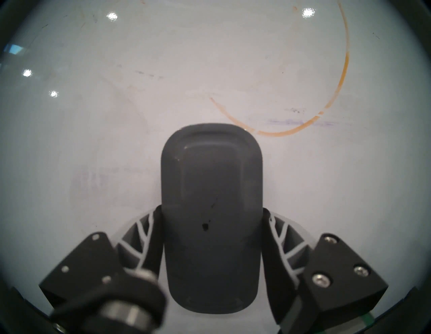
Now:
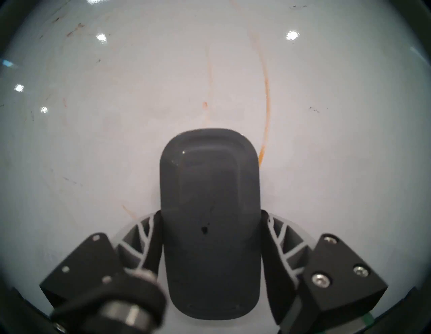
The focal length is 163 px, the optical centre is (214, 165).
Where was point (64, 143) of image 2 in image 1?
[138, 38]
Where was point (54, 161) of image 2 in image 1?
[123, 57]
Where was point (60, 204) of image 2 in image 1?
[126, 105]
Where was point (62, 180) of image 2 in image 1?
[131, 77]
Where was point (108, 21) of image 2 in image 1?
out of view
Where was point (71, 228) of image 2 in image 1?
[137, 133]
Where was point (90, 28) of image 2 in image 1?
out of view
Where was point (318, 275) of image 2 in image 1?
on the gripper
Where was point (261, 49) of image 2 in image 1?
out of view
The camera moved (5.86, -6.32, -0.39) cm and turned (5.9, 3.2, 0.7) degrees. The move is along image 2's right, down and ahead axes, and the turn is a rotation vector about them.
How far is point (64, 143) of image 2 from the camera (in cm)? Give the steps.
Same point in image 1: (138, 38)
Lens distortion: too large to triangulate
Estimated depth: about 11.4 cm
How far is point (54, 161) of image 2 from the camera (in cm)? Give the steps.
Same point in image 1: (123, 57)
Lens distortion: too large to triangulate
Estimated depth: about 11.4 cm
